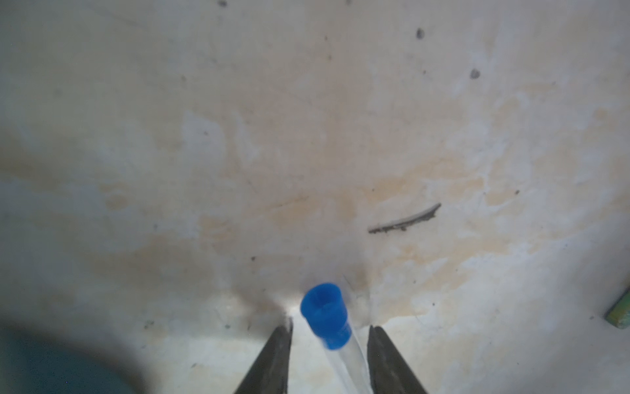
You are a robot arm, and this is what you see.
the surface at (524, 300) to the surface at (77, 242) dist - 18 centimetres
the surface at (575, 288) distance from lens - 11 centimetres
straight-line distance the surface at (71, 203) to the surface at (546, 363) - 24 centimetres
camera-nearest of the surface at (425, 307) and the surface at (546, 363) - the surface at (425, 307)
